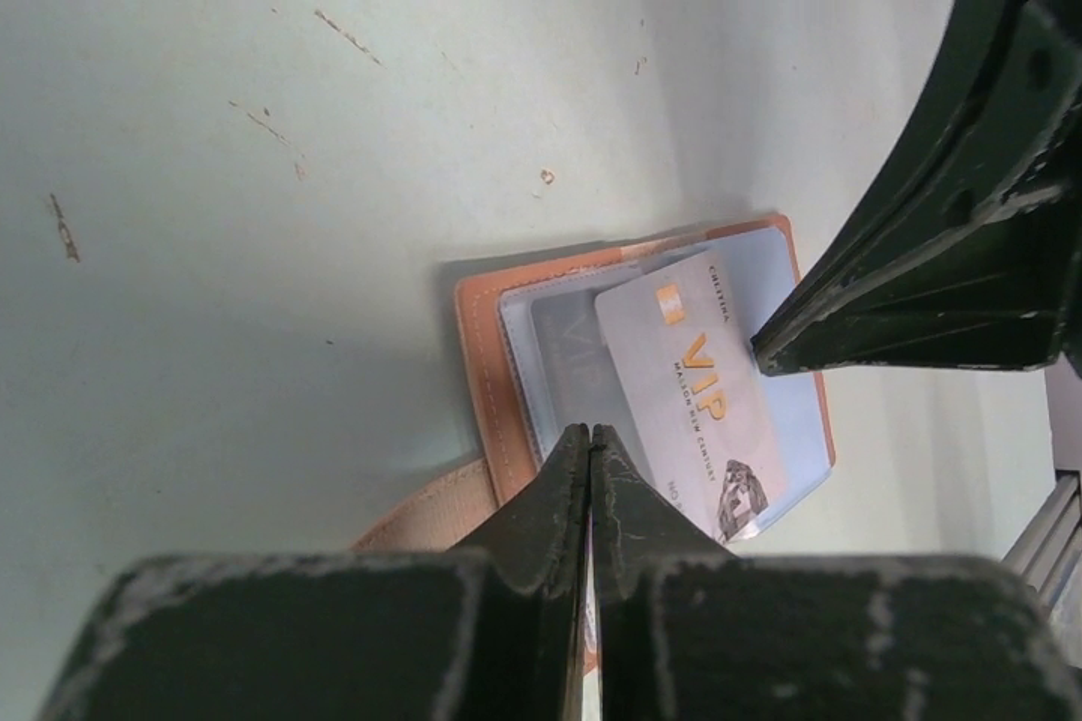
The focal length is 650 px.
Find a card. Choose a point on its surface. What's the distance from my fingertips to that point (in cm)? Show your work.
Where the fingertips would meet: at (590, 440), depth ≈ 14.9 cm
Card: at (675, 337), depth ≈ 19.2 cm
Ahead = object depth - fingertip depth = 19.2 - 14.9 = 4.3 cm
Right of the fingertips ≈ 2.5 cm
Down from the fingertips ≈ -2.5 cm
Straight-line distance = √(ahead² + right² + down²) = √(4.3² + 2.5² + (-2.5)²) = 5.6 cm
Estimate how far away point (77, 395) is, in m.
0.103
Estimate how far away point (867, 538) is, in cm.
29.6
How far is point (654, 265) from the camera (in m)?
0.193
